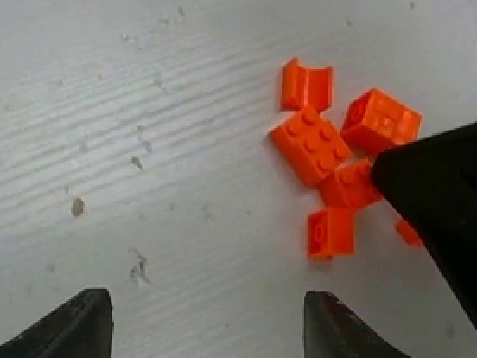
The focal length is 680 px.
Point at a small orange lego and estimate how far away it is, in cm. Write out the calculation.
Location: (379, 125)
Edges: (365, 153), (395, 100)
Apparent size = sqrt((395 - 365)^2 + (153 - 100)^2) = 61 px
Real size: about 2.2 cm
Distance = focal length * real size / apparent size = 680 * 2.2 / 61 = 24.5 cm
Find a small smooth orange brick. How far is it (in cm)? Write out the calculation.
Location: (332, 222)
Edges: (330, 208), (330, 258)
Apparent size = 258 - 208 = 50 px
Real size: about 1.7 cm
Distance = focal length * real size / apparent size = 680 * 1.7 / 50 = 23.1 cm
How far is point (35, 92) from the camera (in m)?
0.212
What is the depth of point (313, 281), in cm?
23.8
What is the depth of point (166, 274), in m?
0.218
